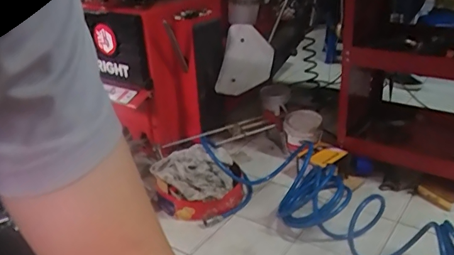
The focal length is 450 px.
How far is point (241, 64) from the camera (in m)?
1.351
